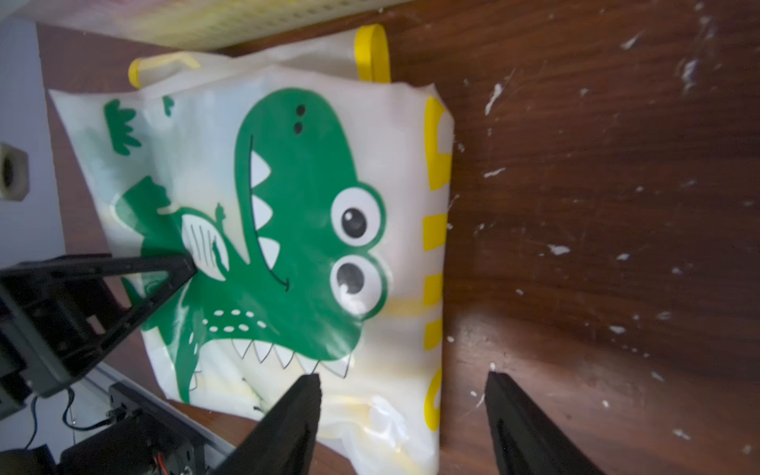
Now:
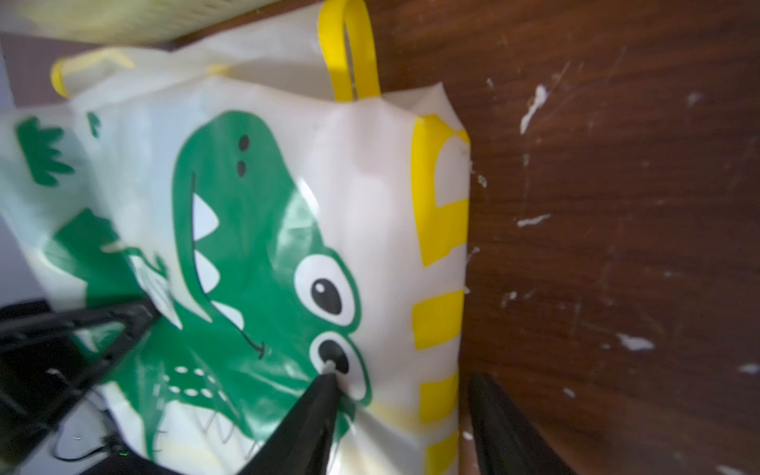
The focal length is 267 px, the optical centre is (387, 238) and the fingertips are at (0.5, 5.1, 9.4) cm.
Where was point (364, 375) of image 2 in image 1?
[381, 280]
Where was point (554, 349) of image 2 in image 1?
[509, 262]
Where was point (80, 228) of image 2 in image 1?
[143, 192]
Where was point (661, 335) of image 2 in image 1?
[574, 242]
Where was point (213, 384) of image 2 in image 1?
[251, 317]
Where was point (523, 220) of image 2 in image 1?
[488, 173]
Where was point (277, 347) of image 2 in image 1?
[303, 276]
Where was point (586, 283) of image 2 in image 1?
[527, 212]
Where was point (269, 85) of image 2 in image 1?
[323, 72]
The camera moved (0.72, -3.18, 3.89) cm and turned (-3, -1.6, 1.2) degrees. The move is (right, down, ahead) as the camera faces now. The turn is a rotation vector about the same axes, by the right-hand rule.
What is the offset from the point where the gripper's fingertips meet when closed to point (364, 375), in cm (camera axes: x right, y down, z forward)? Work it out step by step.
Match in image 1: (381, 280)
Lens distortion: small
Without the rotation = (381, 280) rotated by (3, 1.6, -1.2) degrees = (389, 266)
Disparity in y = 266 − 375 = -109 px
Pixels from centre = 266 − 238 = 28 px
Depth = (focal length × move down − pixels from centre × move ahead) / disparity = (267 × (-3.18) − 28 × 3.89) / (-109) = (-849.06 − 108.92) / (-109) = -957.98 / (-109) = 8.8 cm
Right of the camera ≈ -0.8 cm
Down from the camera ≈ 4.2 cm
Offset = (right, down, depth) − fingertips = (-0.8, 4.2, 8.8) − (0.5, 5.1, 9.4) = (-1.3, -0.9, -0.6) cm
Between the fingers? maybe
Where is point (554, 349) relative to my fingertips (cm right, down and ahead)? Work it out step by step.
Match in image 1: (509, 262)
Lens distortion: small
Without the rotation = (509, 262) rotated by (3, 1.6, -1.2) degrees = (518, 246)
Disparity in y = 246 − 349 = -103 px
Pixels from centre = 246 − 238 = 8 px
Depth = (focal length × move down − pixels from centre × move ahead) / disparity = (267 × (-3.18) − 8 × 3.89) / (-103) = (-849.06 − 31.12) / (-103) = -880.18 / (-103) = 8.5 cm
Right of the camera ≈ 5.4 cm
Down from the camera ≈ 3.3 cm
Offset = (right, down, depth) − fingertips = (5.4, 3.3, 8.5) − (0.5, 5.1, 9.4) = (4.9, -1.8, -0.9) cm
Between the fingers? no
